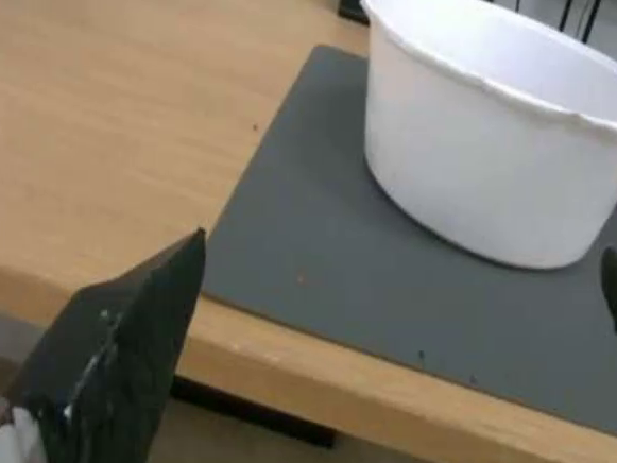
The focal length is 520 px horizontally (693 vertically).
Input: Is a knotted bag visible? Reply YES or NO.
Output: NO
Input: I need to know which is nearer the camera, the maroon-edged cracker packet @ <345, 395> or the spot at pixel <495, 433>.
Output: Can't see any maroon-edged cracker packet
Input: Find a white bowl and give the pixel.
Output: <500, 123>
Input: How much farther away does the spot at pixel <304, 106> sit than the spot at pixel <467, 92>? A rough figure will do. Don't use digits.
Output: One hundred seventy-three millimetres
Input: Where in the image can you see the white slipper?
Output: Can't see any white slipper
